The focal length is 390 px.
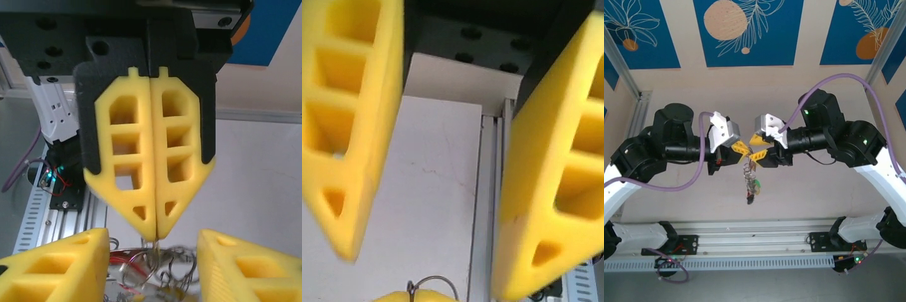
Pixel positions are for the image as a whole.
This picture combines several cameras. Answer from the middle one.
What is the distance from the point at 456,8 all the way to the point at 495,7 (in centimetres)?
1.1

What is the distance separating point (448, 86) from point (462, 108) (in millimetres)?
59

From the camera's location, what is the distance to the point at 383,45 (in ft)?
0.26

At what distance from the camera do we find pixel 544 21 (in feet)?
0.37

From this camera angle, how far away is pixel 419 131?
2.417 ft

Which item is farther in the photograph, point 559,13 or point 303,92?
point 559,13

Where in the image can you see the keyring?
(433,282)

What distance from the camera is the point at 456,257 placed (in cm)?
56.4

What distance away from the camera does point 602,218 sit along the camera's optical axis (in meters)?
0.08

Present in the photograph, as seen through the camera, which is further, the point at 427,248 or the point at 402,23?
the point at 427,248

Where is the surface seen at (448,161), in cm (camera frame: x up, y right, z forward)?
(-1.8, -1.0, 69.2)

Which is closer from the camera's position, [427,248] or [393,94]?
[393,94]

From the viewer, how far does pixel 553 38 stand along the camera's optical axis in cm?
10.7

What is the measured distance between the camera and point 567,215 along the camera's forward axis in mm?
86

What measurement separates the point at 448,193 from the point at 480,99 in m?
0.27

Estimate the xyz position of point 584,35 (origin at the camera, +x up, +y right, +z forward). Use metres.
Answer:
(0.022, 0.025, 0.080)

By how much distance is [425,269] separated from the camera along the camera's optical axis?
54.5 centimetres

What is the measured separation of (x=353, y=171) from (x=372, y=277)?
48.7cm
